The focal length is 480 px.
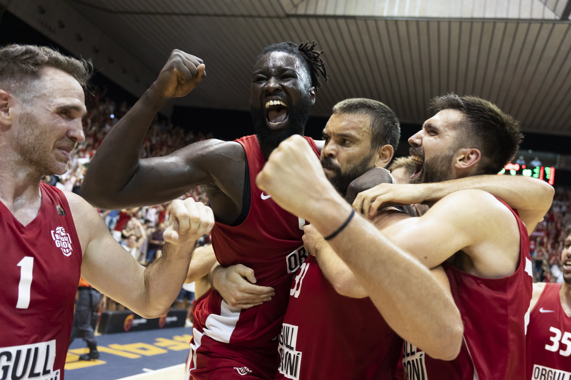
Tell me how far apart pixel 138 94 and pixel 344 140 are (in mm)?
14832

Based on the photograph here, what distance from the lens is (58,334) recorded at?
2.01m

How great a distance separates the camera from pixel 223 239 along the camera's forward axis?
106 inches

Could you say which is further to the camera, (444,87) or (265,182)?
(444,87)

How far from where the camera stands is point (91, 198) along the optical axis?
93.0 inches

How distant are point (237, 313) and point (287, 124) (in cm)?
109

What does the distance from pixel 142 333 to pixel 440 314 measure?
836 cm

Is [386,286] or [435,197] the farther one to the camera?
[435,197]

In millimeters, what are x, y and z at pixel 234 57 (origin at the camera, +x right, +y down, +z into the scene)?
(-1386, -3599, 12867)

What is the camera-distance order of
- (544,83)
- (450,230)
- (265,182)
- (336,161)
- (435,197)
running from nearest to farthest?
(265,182) < (450,230) < (435,197) < (336,161) < (544,83)

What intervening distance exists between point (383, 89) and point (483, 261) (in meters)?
11.9

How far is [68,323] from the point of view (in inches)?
81.6

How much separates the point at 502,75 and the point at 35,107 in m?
11.5

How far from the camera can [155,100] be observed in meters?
2.23

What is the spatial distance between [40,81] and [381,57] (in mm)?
10284

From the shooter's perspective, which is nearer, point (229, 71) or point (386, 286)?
point (386, 286)

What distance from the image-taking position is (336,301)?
2.20 metres

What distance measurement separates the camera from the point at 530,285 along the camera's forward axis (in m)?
2.10

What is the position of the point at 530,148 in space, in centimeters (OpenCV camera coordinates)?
(797, -135, 1545)

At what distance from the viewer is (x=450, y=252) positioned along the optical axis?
68.9 inches

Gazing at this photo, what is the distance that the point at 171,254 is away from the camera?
2213 mm

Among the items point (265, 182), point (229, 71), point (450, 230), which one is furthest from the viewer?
point (229, 71)

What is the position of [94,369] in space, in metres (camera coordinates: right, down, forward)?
(-2.40, 2.27, 5.99)
